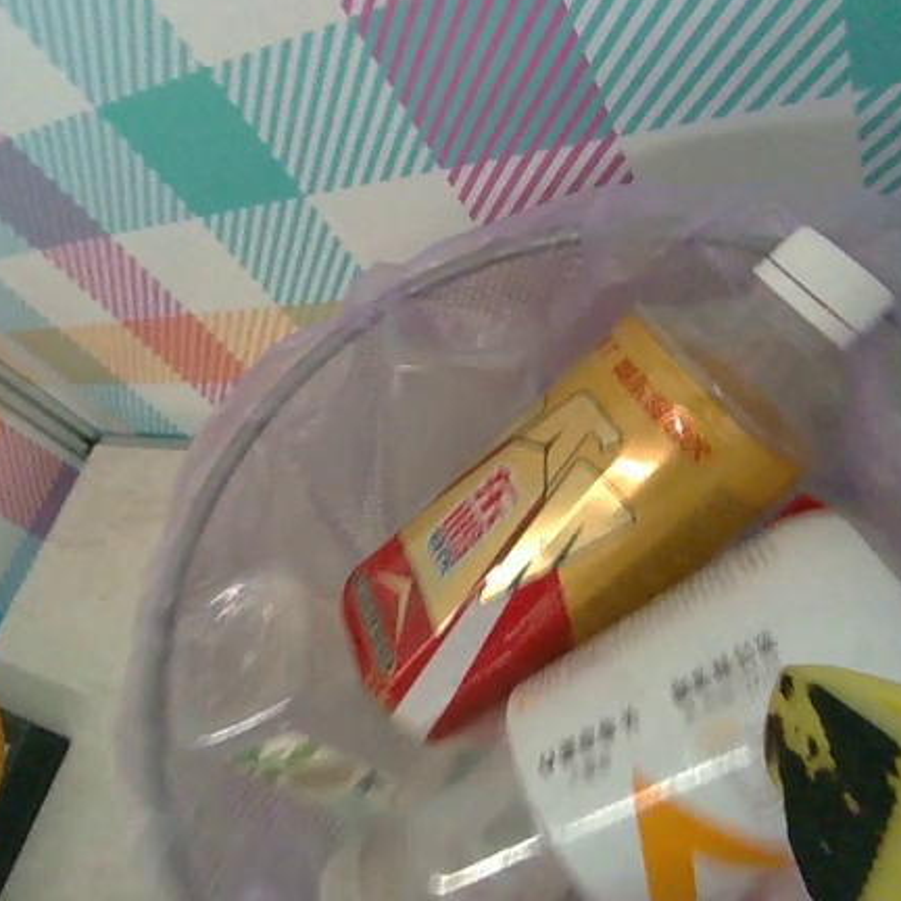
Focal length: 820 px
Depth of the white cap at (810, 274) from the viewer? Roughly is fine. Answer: Maybe 21 centimetres.
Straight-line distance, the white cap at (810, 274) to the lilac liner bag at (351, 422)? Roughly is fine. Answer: The distance is about 17 centimetres.
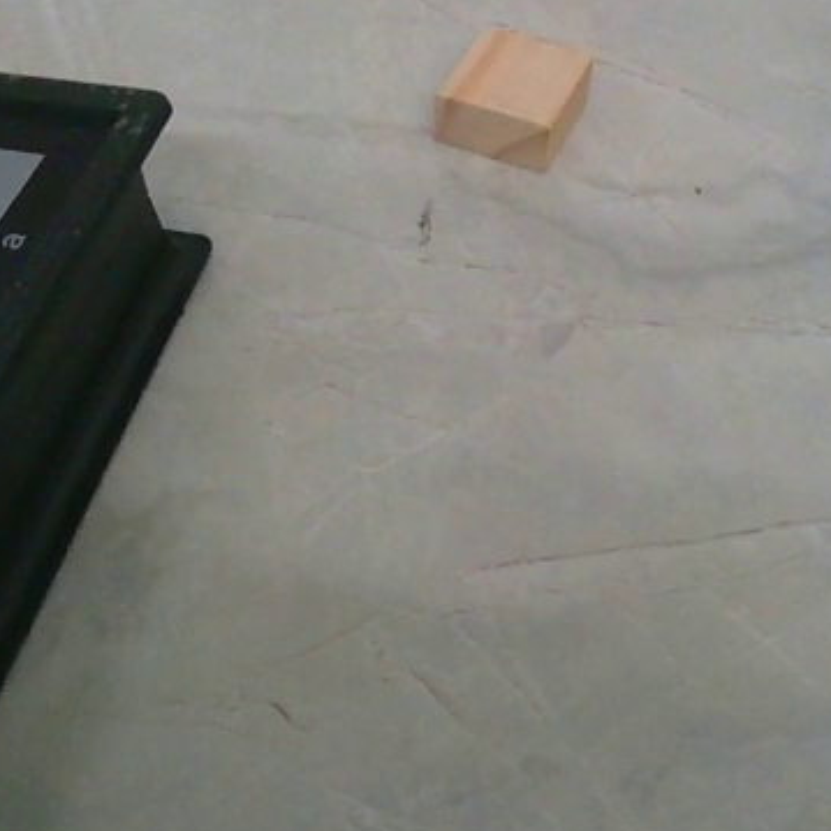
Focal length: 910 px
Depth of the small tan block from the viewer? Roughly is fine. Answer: Maybe 21 centimetres.
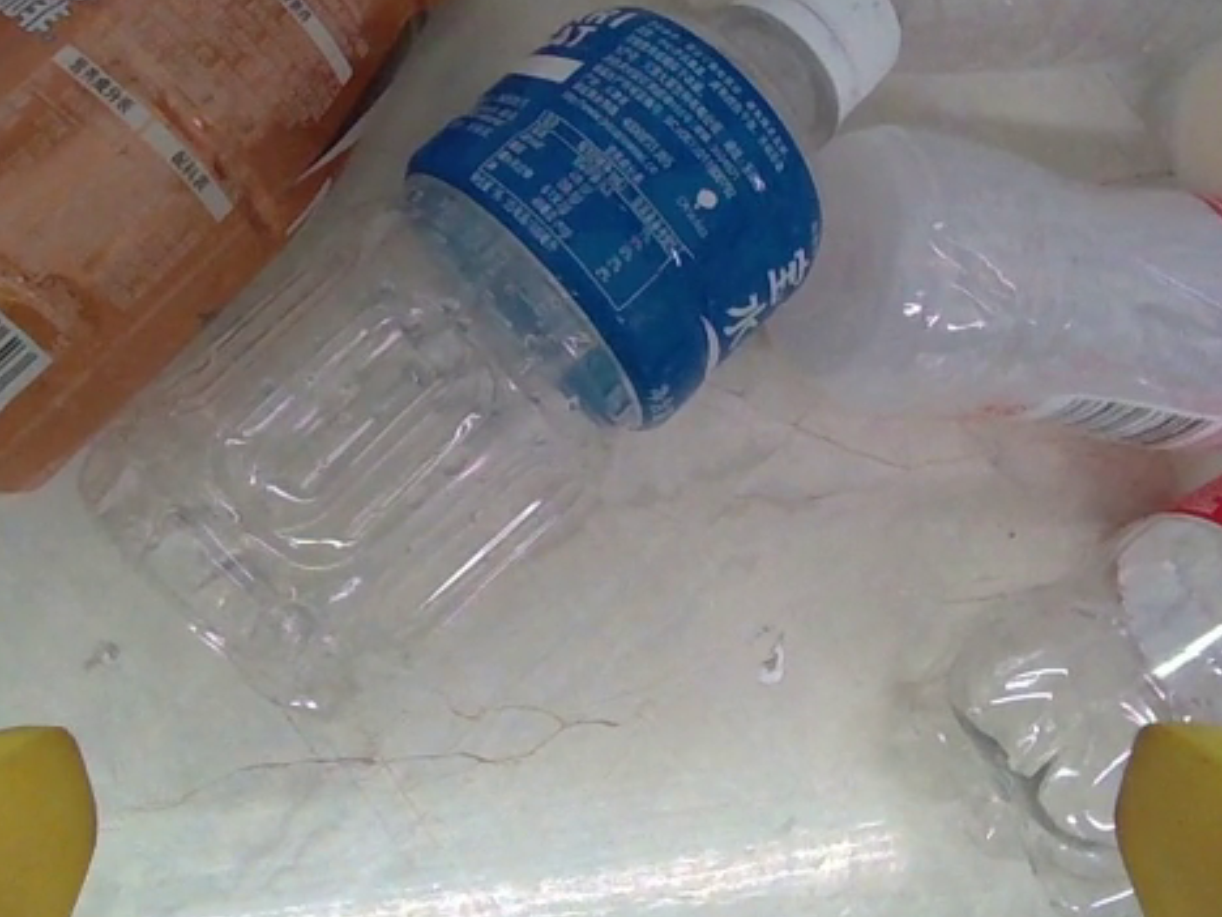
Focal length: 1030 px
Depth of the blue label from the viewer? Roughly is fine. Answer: Maybe 16 centimetres.
